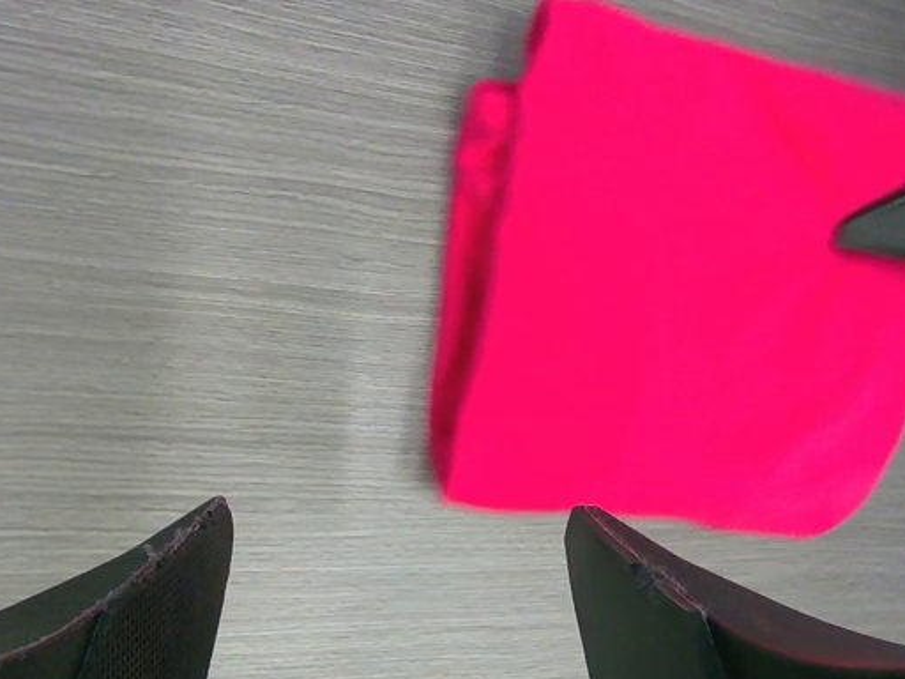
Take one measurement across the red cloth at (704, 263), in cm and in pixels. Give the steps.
Physical size ≈ 22.5 cm
Endpoints: (670, 516), (733, 50)
Apparent size = √((733 - 670)² + (516 - 50)²) = 470 px
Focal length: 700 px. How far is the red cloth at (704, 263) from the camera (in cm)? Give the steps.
Depth = focal length · physical size / apparent size = 700 · 22.5 / 470 = 33.5 cm
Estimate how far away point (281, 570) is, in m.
0.31
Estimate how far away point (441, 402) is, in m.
0.33
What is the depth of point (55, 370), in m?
0.28
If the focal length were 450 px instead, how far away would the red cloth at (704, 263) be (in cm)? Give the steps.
Depth = focal length · physical size / apparent size = 450 · 22.5 / 470 = 21.5 cm
